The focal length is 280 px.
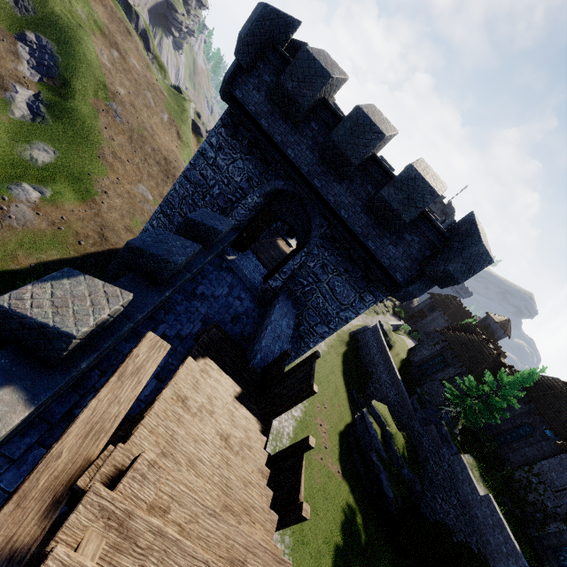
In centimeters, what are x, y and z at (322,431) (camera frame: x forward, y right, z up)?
(2473, 336, -1295)

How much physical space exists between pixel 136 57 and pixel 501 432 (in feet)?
204

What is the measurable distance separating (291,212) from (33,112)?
1065 inches

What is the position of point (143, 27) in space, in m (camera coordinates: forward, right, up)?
(47.22, -23.39, 42.57)

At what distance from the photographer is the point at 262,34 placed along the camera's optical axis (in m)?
9.54

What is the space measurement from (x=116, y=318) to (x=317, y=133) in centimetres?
858

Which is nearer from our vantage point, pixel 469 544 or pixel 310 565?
pixel 310 565

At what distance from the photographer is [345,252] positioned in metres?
11.0

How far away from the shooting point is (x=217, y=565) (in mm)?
1887

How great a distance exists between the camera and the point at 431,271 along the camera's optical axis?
9281 mm

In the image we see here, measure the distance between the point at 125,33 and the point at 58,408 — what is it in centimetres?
5143

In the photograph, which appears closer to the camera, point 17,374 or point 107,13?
point 17,374

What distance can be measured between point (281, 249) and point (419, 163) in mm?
10071

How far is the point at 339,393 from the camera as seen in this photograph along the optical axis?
101 ft

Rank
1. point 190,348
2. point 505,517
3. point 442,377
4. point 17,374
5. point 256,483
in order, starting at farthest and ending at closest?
point 442,377 → point 505,517 → point 190,348 → point 17,374 → point 256,483

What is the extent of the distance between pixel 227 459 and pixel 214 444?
0.22m

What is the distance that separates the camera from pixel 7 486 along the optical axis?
4.11 m

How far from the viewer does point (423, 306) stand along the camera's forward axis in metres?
59.0

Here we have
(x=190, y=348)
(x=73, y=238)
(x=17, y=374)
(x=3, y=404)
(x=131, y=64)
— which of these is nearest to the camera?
(x=3, y=404)

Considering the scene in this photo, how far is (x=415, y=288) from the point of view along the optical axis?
997cm

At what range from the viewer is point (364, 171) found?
9.67 meters

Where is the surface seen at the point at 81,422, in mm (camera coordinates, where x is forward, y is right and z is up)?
(2127, -1512, -1040)
